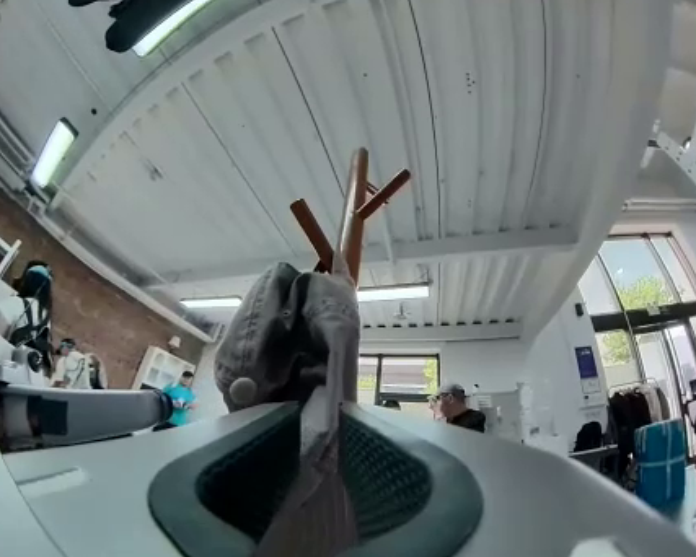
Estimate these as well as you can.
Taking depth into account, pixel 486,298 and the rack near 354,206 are 3.3m apart.
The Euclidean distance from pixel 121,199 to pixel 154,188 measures 0.6m.
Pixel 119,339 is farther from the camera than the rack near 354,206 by 2.7m.
